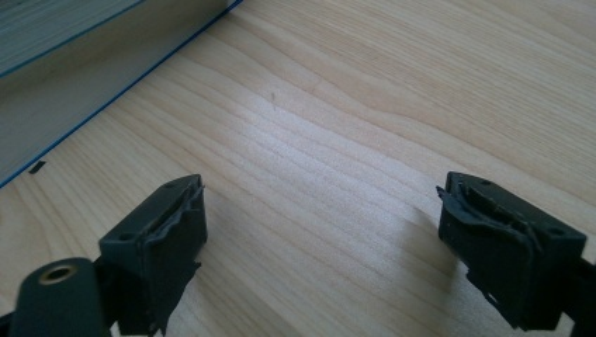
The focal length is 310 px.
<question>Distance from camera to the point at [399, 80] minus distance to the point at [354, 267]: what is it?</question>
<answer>Roughly 3.9 centimeters farther from the camera.</answer>
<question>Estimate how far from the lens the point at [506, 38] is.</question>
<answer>Roughly 15.0 centimeters from the viewpoint.</answer>
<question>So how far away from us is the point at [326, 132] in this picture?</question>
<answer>It's roughly 12.3 centimeters from the lens.</answer>
